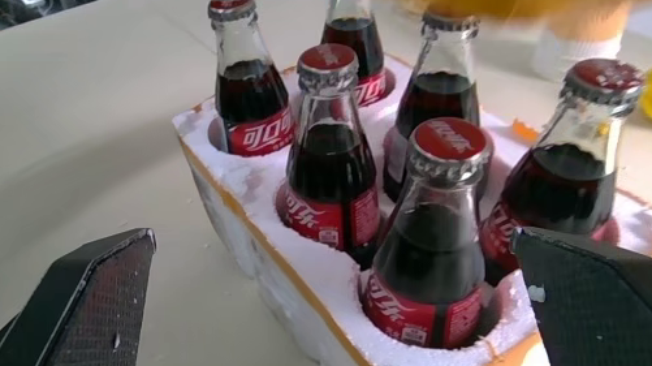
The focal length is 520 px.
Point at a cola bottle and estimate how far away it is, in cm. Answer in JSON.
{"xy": [558, 188], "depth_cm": 22.2}
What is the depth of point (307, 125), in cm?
24.8
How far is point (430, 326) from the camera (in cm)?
21.8
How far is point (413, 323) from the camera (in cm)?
21.9
